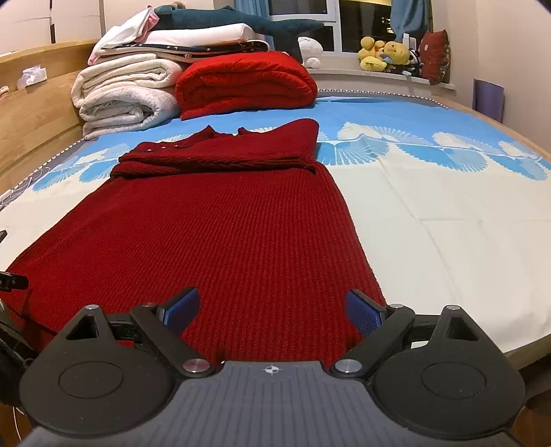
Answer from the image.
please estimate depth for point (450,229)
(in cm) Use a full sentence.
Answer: Point (450,229) appears at a camera distance of 31.2 centimeters.
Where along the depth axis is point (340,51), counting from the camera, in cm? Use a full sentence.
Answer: The distance from the camera to point (340,51) is 184.5 centimeters.
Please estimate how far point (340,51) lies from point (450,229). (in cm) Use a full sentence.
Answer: Measured in 3D, the distance from point (340,51) to point (450,229) is 223.7 centimeters.
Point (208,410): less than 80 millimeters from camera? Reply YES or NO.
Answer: YES
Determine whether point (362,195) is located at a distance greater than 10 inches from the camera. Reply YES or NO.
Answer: YES
